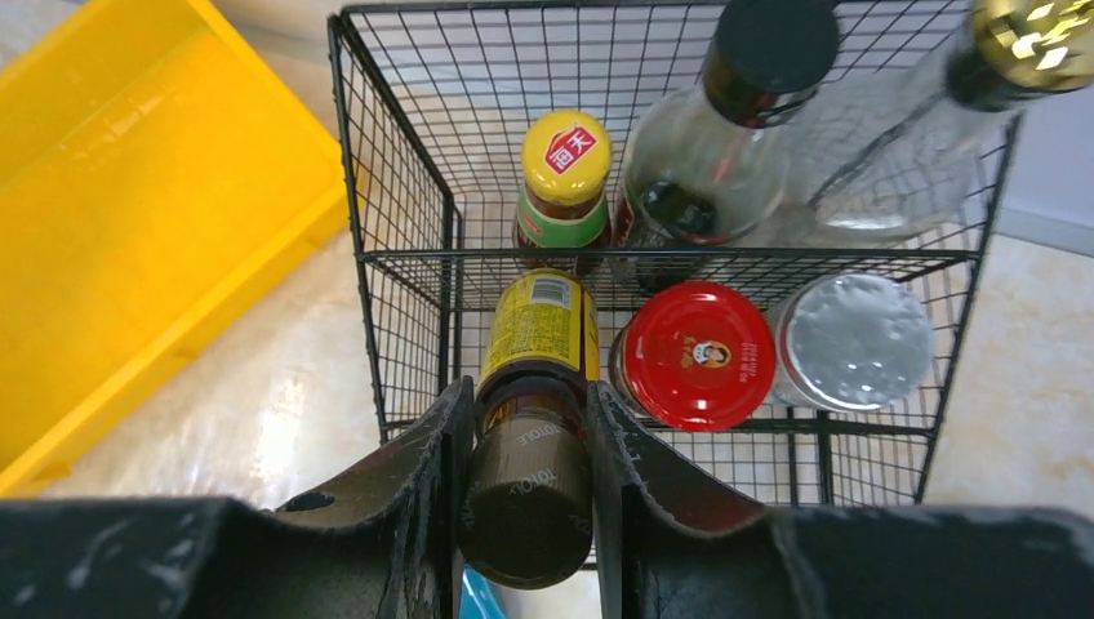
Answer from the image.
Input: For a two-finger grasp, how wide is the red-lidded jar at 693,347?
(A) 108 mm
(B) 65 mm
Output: B
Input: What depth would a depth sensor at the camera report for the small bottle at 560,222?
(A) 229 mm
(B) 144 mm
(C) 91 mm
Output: A
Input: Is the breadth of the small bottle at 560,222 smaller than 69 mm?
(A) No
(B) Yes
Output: B
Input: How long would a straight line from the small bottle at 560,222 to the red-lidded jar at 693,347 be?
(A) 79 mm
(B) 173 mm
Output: A
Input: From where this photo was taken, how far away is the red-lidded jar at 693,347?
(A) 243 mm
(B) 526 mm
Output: A
